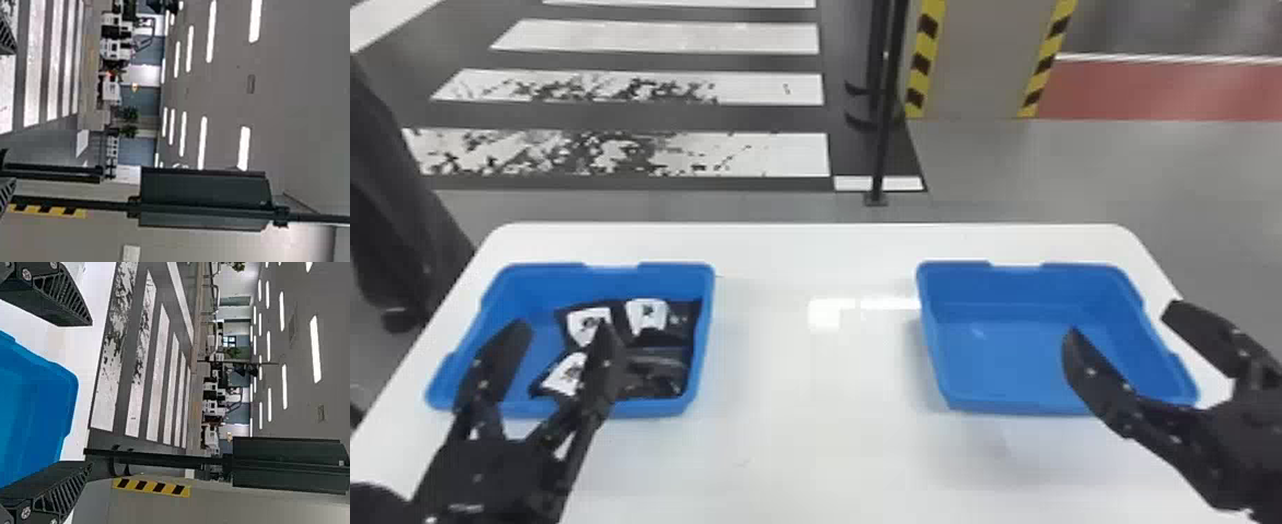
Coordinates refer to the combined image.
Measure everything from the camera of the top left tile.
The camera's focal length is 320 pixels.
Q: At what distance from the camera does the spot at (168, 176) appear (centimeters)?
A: Estimated at 176.5 centimeters.
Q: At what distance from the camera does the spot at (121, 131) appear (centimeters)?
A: Estimated at 903.9 centimeters.
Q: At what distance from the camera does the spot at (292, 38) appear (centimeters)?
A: Estimated at 330.9 centimeters.
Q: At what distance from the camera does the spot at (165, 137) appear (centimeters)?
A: Estimated at 889.0 centimeters.
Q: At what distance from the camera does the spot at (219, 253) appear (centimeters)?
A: Estimated at 246.4 centimeters.
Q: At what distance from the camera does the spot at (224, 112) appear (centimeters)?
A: Estimated at 528.3 centimeters.
